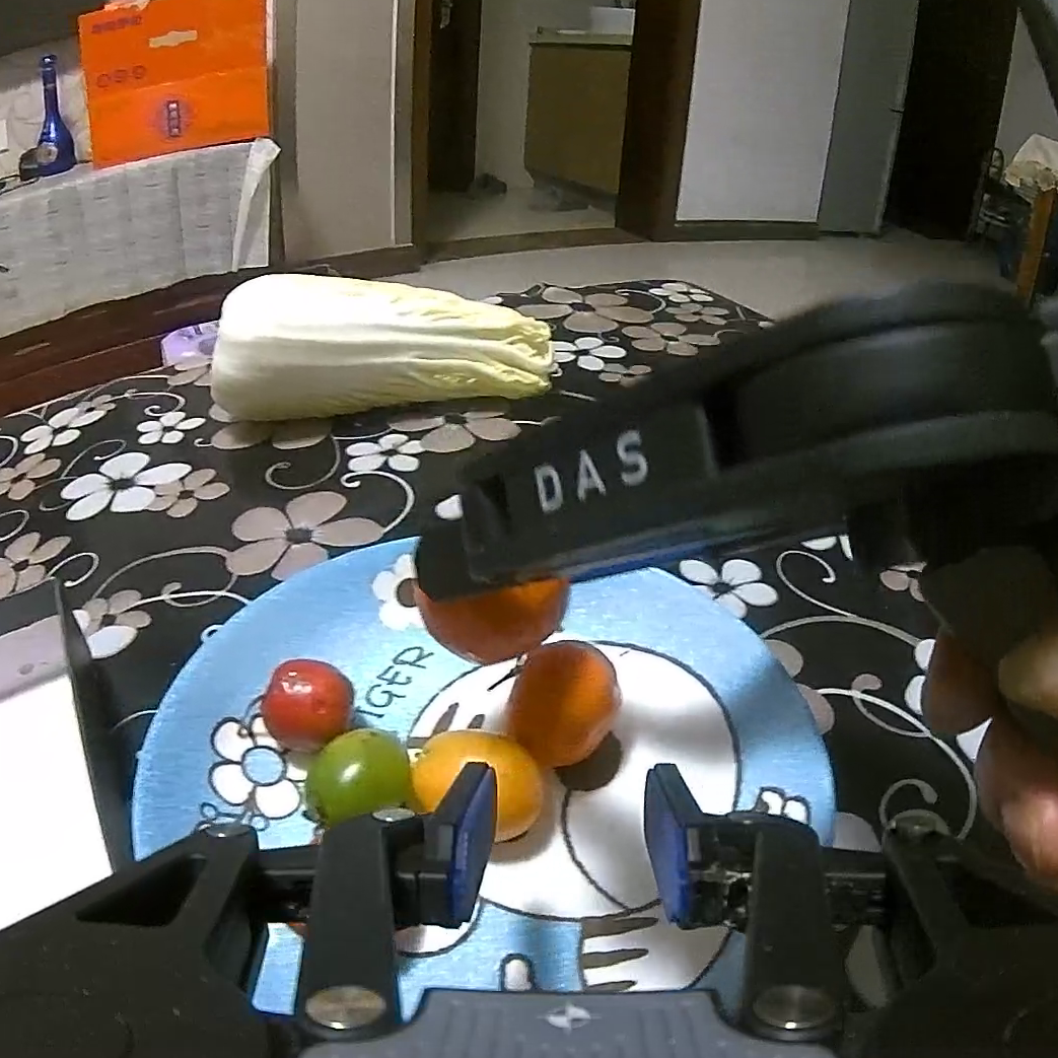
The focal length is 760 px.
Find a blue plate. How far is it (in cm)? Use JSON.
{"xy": [570, 914], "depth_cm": 20.1}
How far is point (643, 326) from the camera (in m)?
0.565
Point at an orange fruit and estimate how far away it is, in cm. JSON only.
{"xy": [564, 694], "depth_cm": 21.9}
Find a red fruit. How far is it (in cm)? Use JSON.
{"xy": [305, 703], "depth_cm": 21.9}
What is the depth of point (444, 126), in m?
2.787
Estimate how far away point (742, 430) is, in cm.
8.1
